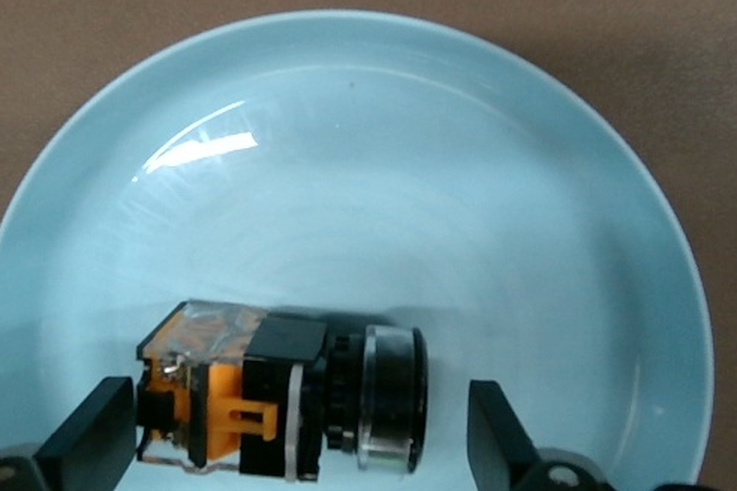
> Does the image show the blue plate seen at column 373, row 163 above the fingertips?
Yes.
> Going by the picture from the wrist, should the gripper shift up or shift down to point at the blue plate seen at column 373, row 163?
In the picture, up.
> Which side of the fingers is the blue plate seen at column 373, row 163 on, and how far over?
Estimate: 2.0 cm right.
